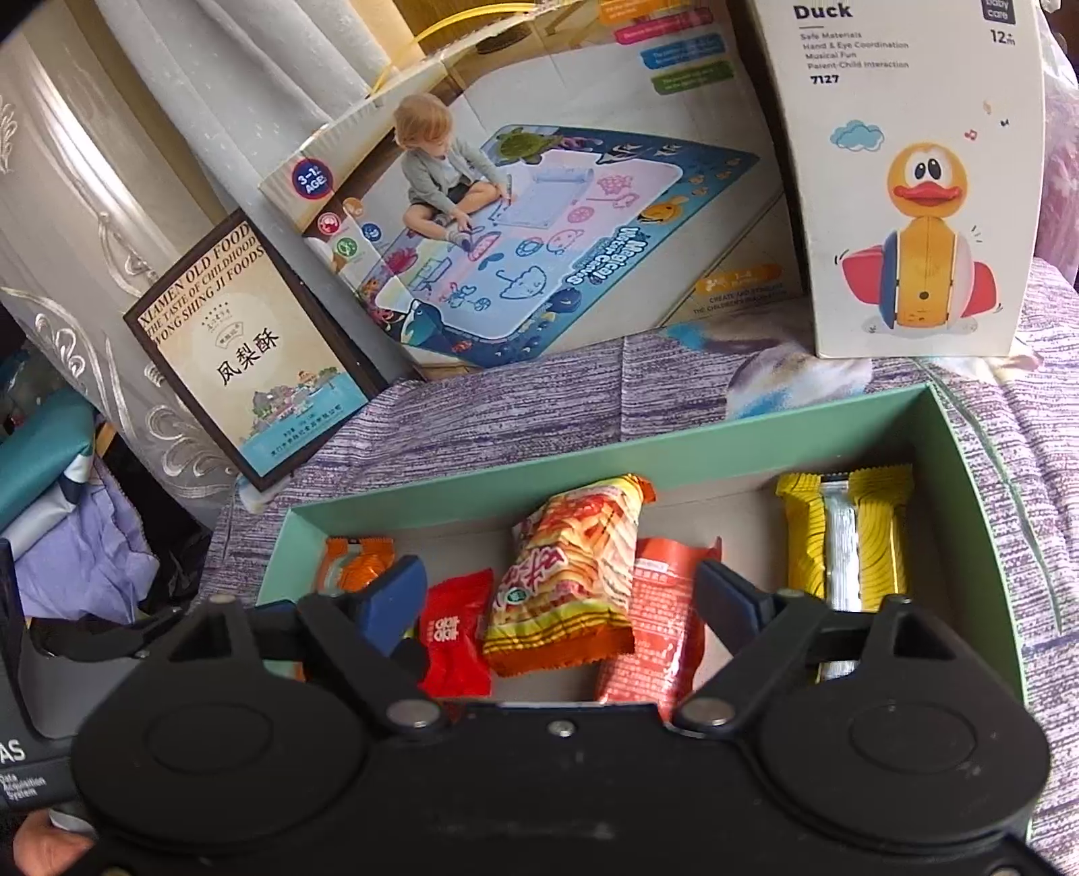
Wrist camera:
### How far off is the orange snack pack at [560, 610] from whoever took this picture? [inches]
Approximately 7.5 inches

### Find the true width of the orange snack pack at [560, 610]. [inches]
Approximately 2.1 inches

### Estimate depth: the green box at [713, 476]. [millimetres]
Approximately 234 millimetres

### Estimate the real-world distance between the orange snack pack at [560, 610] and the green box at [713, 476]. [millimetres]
Approximately 100 millimetres

